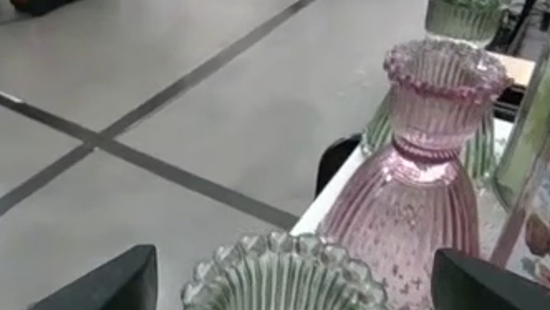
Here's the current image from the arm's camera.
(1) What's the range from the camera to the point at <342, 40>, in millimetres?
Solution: 3030 millimetres
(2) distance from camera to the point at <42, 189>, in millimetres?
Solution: 1949 millimetres
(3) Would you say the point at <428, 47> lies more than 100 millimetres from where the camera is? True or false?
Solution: true
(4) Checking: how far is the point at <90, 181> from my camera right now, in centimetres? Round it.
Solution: 199 centimetres
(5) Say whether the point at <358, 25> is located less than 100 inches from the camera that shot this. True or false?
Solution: false
